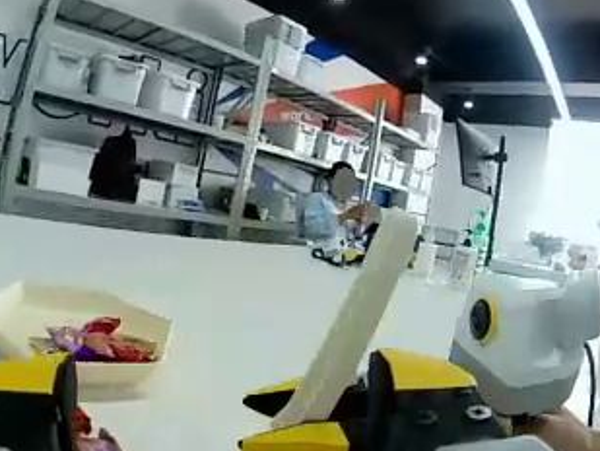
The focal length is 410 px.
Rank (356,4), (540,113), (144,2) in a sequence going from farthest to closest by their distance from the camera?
1. (540,113)
2. (356,4)
3. (144,2)

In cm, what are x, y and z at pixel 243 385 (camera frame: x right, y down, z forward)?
(-5.2, 16.7, 40.1)

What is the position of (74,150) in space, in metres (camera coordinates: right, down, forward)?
(-1.242, -0.401, 2.003)

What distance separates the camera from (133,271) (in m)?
0.725

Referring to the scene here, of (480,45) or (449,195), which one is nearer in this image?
(480,45)

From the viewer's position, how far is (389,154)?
4.202 m

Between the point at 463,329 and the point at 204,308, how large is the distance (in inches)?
18.80

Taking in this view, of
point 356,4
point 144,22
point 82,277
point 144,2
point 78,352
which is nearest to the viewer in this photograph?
point 78,352

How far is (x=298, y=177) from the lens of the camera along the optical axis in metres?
3.510

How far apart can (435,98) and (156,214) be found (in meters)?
4.078

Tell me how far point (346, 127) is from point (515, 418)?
3.973m

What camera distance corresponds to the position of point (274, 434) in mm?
171

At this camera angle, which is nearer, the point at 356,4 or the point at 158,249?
the point at 158,249

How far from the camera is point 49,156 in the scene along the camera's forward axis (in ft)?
6.096

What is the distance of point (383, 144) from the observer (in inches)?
171.36

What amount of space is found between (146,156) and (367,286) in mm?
2809

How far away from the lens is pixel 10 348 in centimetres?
27.3

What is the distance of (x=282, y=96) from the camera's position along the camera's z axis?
131.66 inches

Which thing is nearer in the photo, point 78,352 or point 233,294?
point 78,352

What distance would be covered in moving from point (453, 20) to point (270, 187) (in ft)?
8.254

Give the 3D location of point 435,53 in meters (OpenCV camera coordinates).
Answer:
(1.651, -1.903, 4.284)

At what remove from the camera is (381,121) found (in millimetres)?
3639

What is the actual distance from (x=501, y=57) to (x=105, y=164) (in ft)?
14.169
